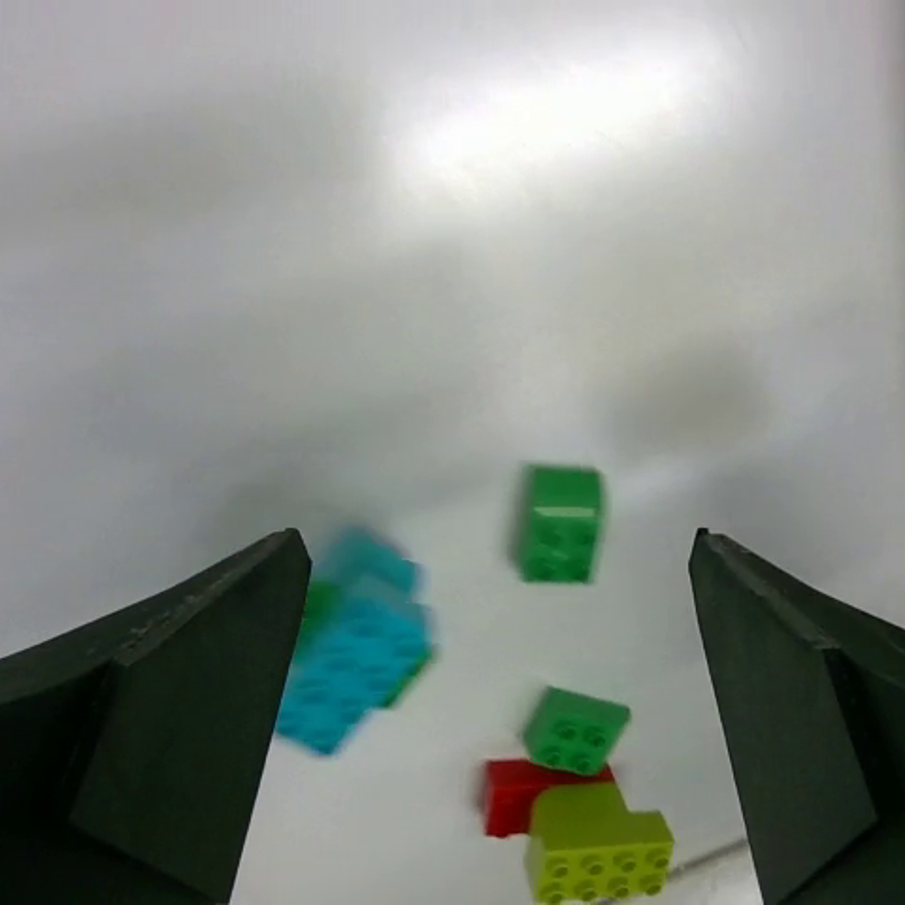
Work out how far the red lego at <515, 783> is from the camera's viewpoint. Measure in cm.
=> 35.9 cm.
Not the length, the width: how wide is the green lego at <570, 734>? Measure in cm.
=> 4.4 cm.
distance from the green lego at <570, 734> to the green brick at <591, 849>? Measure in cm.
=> 5.0 cm.
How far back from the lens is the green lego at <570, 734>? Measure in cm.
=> 35.2 cm.
